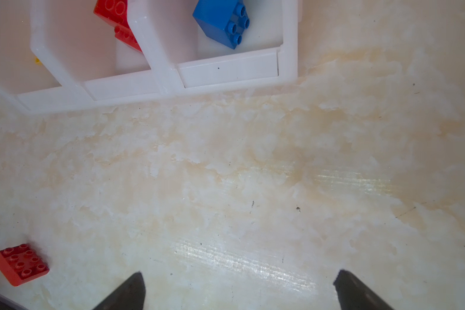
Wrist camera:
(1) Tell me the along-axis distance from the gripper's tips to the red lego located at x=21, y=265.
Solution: approx. 14 centimetres
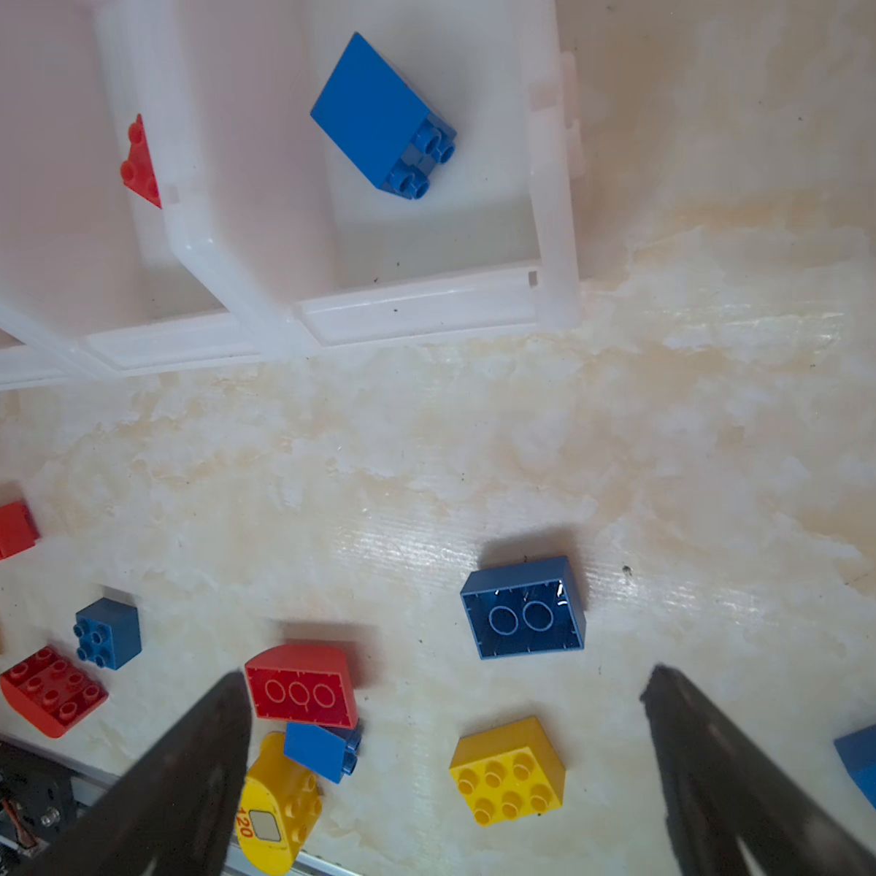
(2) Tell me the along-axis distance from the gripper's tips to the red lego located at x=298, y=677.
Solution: approx. 12 centimetres
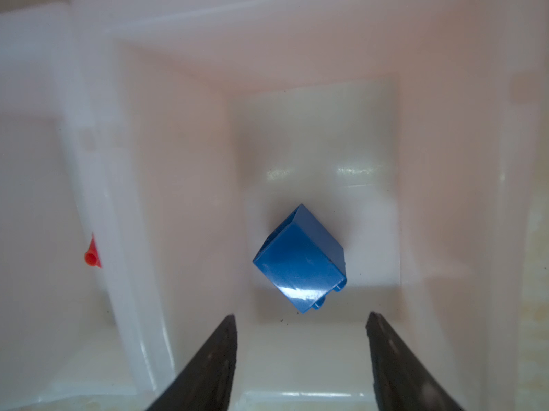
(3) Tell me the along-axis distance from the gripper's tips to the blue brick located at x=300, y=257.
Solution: approx. 3 centimetres
